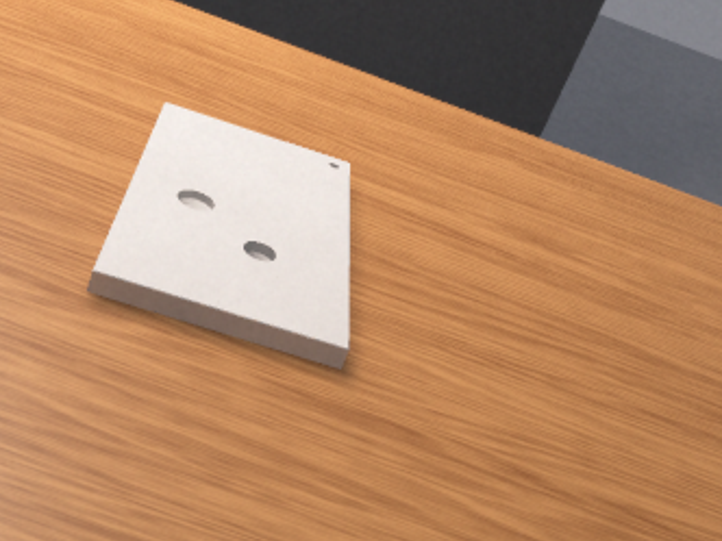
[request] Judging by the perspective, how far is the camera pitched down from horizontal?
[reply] 28 deg
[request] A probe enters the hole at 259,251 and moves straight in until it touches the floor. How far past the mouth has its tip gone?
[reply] 0.2 inches
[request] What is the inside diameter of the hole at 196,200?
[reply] 0.8 inches
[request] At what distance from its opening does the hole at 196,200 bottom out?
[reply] 0.2 inches
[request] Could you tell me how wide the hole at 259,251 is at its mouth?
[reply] 0.7 inches
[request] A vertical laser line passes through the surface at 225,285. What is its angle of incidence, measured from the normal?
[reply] 0 deg
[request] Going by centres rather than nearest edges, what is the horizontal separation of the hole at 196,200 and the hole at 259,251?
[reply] 1.9 inches
